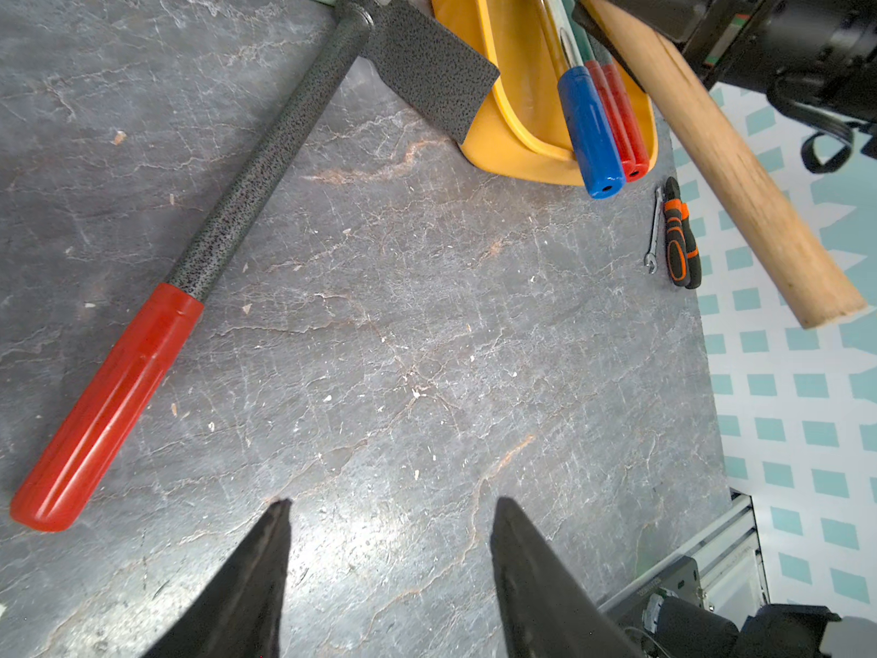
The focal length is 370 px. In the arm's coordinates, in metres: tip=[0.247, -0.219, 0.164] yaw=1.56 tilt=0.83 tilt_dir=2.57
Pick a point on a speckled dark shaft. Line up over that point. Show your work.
Speckled dark shaft: pixel (215, 243)
Going straight down, the gripper lands at: (263, 456)
Gap right in the image: about -0.039 m
Gap up in the image: about 0.111 m
Image right, in the arm's axes = (cos(yaw), sin(yaw)) = (cos(1.56), sin(1.56)) = (0.011, 1.000)
Image up, in the arm's axes = (-sin(yaw), cos(yaw)) = (-1.000, 0.011)
Move = gap right * image right + gap up * image up = -0.039 * (0.011, 1.000) + 0.111 * (-1.000, 0.011) = (-0.111, -0.038) m
New position = tip + move = (0.247, -0.219) + (-0.111, -0.038) = (0.136, -0.257) m
Length of the move = sqrt((-0.111)^2 + (-0.038)^2) = 0.117 m
Lined up before moving (within 0.02 m)? 0.117 >= 0.02, so no
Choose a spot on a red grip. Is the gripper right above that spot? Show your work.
Red grip: pixel (51, 499)
Going straight down, the gripper lands at: (263, 456)
Gap right in the image: about -0.093 m
Gap up in the image: about -0.008 m
Image right, in the arm's axes = (cos(yaw), sin(yaw)) = (cos(1.56), sin(1.56)) = (0.011, 1.000)
Image up, in the arm's axes = (-sin(yaw), cos(yaw)) = (-1.000, 0.011)
Move = gap right * image right + gap up * image up = -0.093 * (0.011, 1.000) + (-0.008) * (-1.000, 0.011) = (0.007, -0.093) m
New position = tip + move = (0.247, -0.219) + (0.007, -0.093) = (0.254, -0.312) m
Length of the move = sqrt(0.007^2 + (-0.093)^2) = 0.093 m
Lined up (within 0.02 m)? 0.093 >= 0.02, so no
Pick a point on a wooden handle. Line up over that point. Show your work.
Wooden handle: pixel (818, 291)
Going straight down, the gripper lands at: (263, 456)
Gap right in the image: about 0.219 m
Gap up in the image: about 0.078 m
Image right, in the arm's axes = (cos(yaw), sin(yaw)) = (cos(1.56), sin(1.56)) = (0.011, 1.000)
Image up, in the arm's axes = (-sin(yaw), cos(yaw)) = (-1.000, 0.011)
Move = gap right * image right + gap up * image up = 0.219 * (0.011, 1.000) + 0.078 * (-1.000, 0.011) = (-0.076, 0.220) m
New position = tip + move = (0.247, -0.219) + (-0.076, 0.220) = (0.171, 0.001) m
Length of the move = sqrt((-0.076)^2 + 0.220^2) = 0.233 m
Lined up before moving (within 0.02 m)? 0.233 >= 0.02, so no
